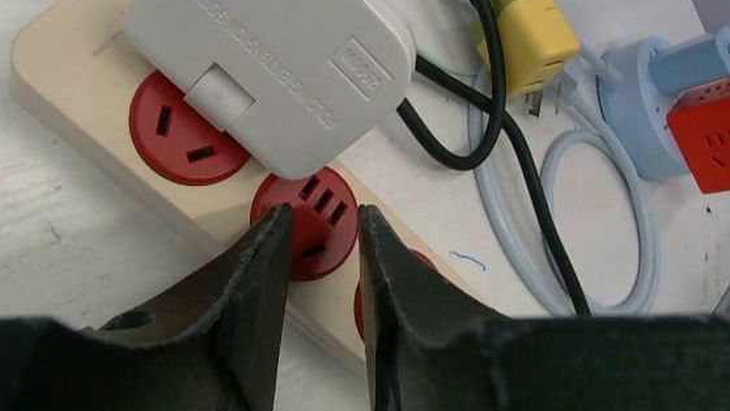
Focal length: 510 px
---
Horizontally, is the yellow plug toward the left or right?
right

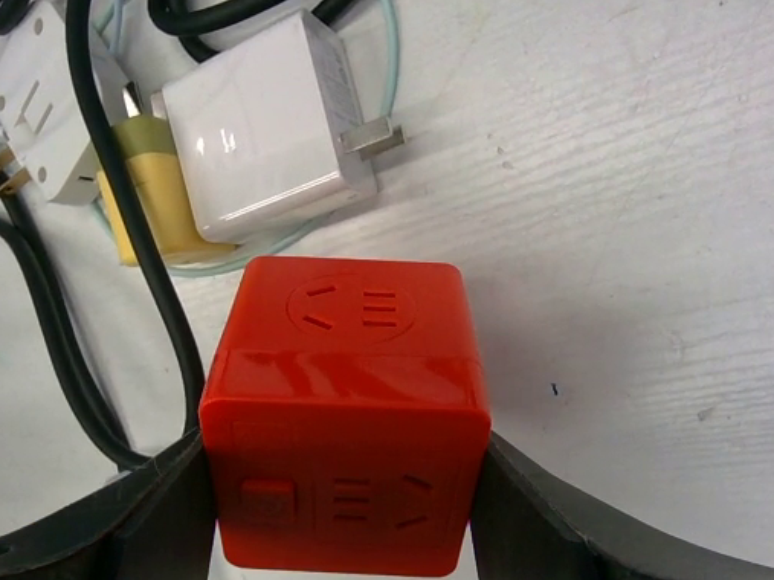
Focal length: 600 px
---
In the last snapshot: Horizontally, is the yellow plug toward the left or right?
left

